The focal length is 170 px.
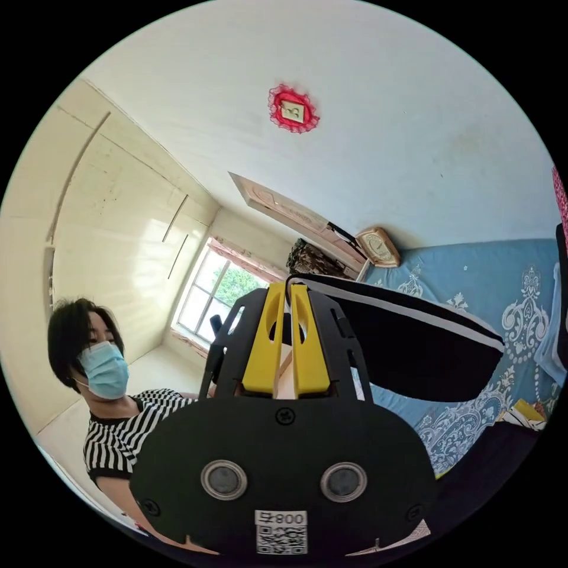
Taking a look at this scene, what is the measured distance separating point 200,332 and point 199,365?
33.61 inches

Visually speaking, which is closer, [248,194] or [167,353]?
[248,194]

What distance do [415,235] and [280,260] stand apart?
105.37 inches

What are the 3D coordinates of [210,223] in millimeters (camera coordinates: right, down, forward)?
(-1620, -1426, 3317)

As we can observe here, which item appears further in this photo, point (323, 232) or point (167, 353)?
point (167, 353)

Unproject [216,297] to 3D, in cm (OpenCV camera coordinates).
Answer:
(-158.2, 23.0, 372.0)

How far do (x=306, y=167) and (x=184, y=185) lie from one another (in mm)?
2171

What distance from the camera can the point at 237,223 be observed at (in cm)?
331.5

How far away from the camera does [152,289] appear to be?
102.35 inches

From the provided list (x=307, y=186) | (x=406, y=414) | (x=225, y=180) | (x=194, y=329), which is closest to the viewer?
(x=406, y=414)

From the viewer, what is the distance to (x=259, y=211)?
2378mm

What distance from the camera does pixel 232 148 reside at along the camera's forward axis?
1.016 meters

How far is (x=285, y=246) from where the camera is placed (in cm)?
328.6

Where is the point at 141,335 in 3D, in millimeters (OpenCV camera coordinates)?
(-3090, 1033, 2716)

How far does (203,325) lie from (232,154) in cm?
372.5

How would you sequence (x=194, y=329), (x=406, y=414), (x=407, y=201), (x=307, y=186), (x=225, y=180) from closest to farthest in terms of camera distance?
(x=406, y=414) → (x=407, y=201) → (x=307, y=186) → (x=225, y=180) → (x=194, y=329)

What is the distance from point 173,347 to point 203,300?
1.615 meters

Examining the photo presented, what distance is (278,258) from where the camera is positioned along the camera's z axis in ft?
10.913

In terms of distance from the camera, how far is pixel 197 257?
3.488m

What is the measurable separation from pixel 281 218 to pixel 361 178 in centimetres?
169.8

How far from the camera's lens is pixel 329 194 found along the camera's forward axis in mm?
1040

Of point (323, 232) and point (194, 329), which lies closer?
point (323, 232)

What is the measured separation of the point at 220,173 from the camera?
1580 millimetres
